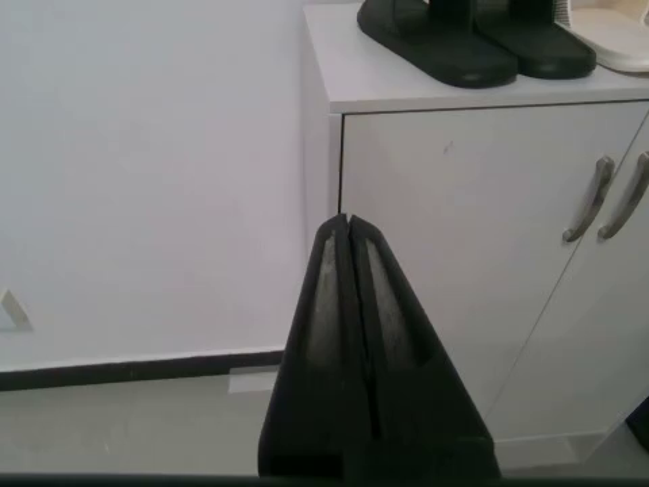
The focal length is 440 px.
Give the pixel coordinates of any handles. x=630, y=200
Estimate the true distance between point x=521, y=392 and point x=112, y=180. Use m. around 0.737 meters
